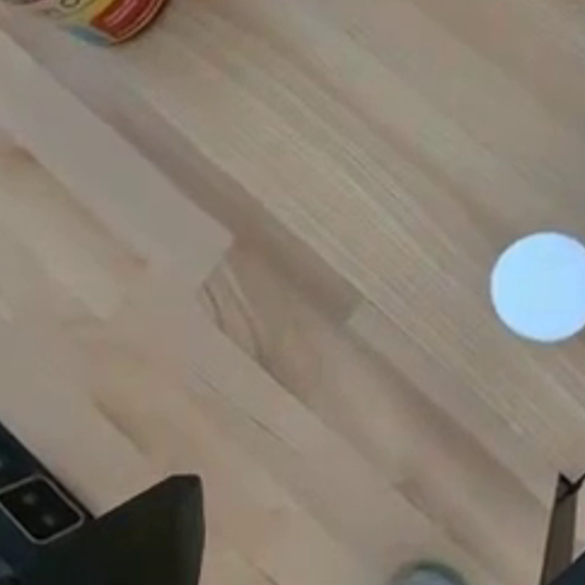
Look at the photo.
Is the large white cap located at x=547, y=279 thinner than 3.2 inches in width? yes
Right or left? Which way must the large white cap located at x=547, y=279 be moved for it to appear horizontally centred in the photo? left
